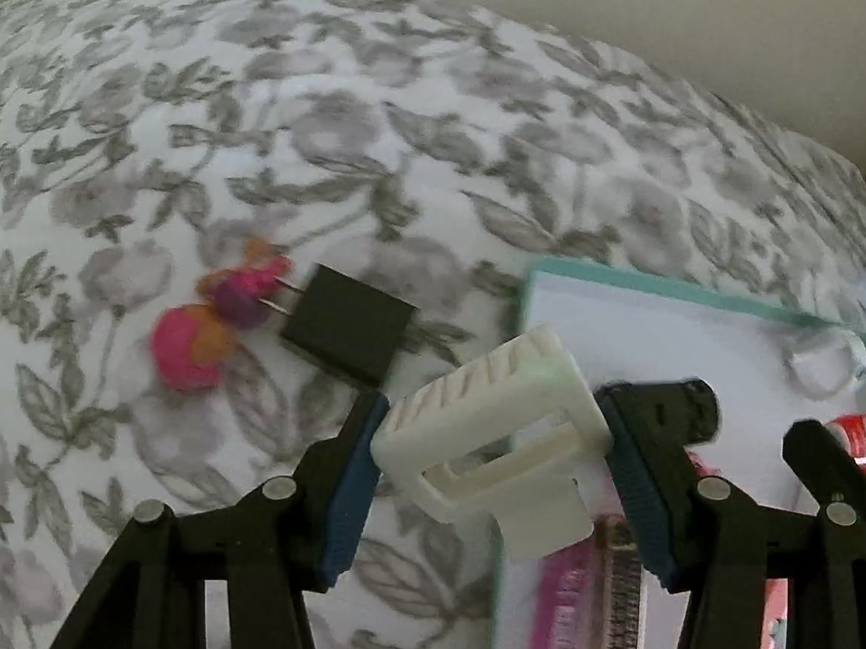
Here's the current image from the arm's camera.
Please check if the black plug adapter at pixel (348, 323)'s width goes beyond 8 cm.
Nope
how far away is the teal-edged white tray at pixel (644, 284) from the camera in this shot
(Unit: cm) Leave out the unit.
23.5
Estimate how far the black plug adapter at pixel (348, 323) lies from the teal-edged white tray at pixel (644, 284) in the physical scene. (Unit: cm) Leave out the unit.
15.0
